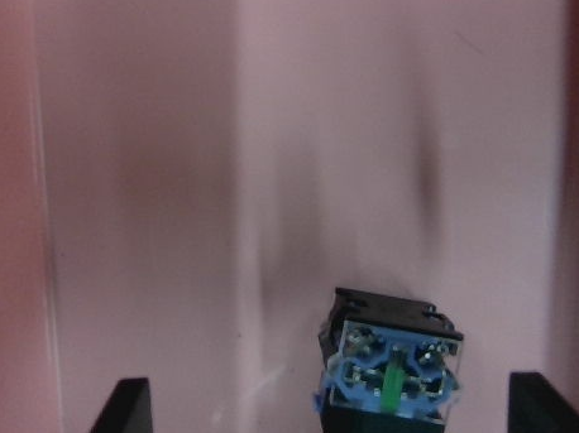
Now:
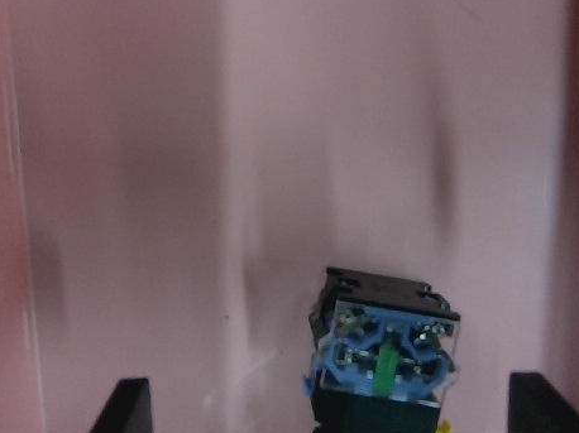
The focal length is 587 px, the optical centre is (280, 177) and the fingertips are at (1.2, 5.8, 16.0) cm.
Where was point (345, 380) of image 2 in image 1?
[354, 397]
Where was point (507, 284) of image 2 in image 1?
[509, 303]
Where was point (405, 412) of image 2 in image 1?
[411, 428]
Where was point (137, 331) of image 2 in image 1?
[150, 342]
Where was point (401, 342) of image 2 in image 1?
[407, 361]
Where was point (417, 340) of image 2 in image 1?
[422, 358]
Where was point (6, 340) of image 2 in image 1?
[26, 341]
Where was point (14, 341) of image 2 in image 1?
[33, 342]
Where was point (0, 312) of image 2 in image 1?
[21, 315]
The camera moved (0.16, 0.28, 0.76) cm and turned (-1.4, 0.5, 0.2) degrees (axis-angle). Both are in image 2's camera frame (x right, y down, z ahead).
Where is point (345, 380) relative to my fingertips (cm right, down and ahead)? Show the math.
Same point in image 1: (354, 397)
Lens distortion: small
Without the rotation = (354, 397) rotated by (1.4, -0.5, -0.2) degrees = (349, 380)
Shift in x = 349 − 345 = 4 px, too small to triangulate
Depth by eye ≈ 15.1 cm
Right of the camera = (x − centre x) × depth / focal length = (345 − 280) × 15.1 / 587 = 1.7 cm
Down from the camera = (y − centre y) × depth / focal length = (380 − 177) × 15.1 / 587 = 5.2 cm
Offset = (right, down, depth) − fingertips = (1.7, 5.2, 15.1) − (1.2, 5.8, 16.0) = (0.5, -0.6, -0.9) cm
Between the fingers? yes
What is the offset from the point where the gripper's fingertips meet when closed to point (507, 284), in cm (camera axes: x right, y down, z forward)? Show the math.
Same point in image 1: (509, 303)
Lens distortion: small
Without the rotation = (509, 303) rotated by (1.4, -0.5, -0.2) degrees = (502, 287)
Shift in x = 502 − 507 = -5 px, too small to triangulate
Depth by eye ≈ 17.8 cm
Right of the camera = (x − centre x) × depth / focal length = (507 − 280) × 17.8 / 587 = 6.9 cm
Down from the camera = (y − centre y) × depth / focal length = (284 − 177) × 17.8 / 587 = 3.2 cm
Offset = (right, down, depth) − fingertips = (6.9, 3.2, 17.8) − (1.2, 5.8, 16.0) = (5.7, -2.6, 1.8) cm
Between the fingers? no
